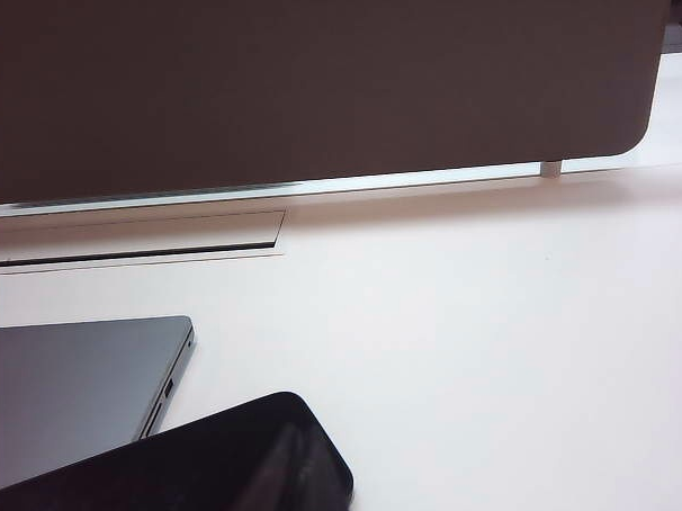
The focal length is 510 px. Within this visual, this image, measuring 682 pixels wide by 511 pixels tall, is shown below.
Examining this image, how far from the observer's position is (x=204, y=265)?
0.502 meters

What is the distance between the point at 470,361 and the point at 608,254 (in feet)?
0.647

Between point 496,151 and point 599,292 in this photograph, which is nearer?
point 599,292

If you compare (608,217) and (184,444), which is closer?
(184,444)

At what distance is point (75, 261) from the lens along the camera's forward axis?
21.04 inches

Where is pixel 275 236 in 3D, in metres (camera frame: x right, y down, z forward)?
(-0.070, -0.020, 0.545)

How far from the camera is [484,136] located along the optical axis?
0.586 m

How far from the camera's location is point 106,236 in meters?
0.583

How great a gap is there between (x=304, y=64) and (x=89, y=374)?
368 millimetres

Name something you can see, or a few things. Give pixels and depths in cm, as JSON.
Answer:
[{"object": "phone", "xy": [187, 466], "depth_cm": 26.3}]

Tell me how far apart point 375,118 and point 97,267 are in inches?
13.09

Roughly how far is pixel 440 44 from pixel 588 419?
39.5 centimetres

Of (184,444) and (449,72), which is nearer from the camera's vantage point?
(184,444)

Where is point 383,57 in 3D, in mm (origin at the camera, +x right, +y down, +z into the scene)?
(45, -209, 538)

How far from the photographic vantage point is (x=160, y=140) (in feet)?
1.955

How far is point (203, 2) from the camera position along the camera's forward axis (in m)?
0.514

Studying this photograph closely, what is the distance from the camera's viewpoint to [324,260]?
1.606ft

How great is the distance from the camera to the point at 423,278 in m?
0.444
